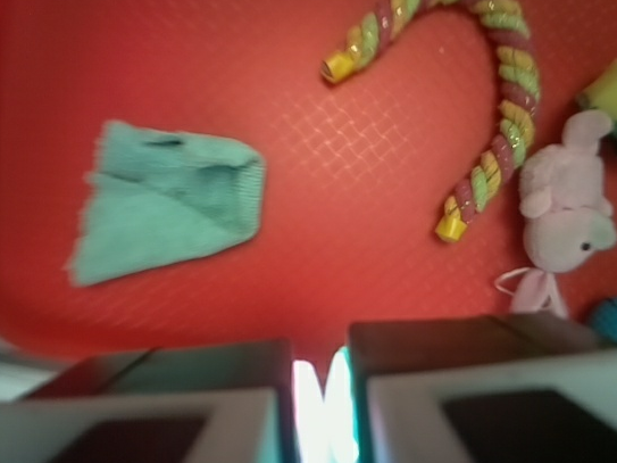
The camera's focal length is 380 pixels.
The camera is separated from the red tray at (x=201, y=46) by 19.8cm.
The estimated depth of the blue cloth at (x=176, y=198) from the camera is 19.4cm.
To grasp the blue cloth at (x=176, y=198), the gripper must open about 9.5cm.
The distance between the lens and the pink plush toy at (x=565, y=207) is 18.1cm.
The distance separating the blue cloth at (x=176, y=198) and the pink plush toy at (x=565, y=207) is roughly 19.7cm.
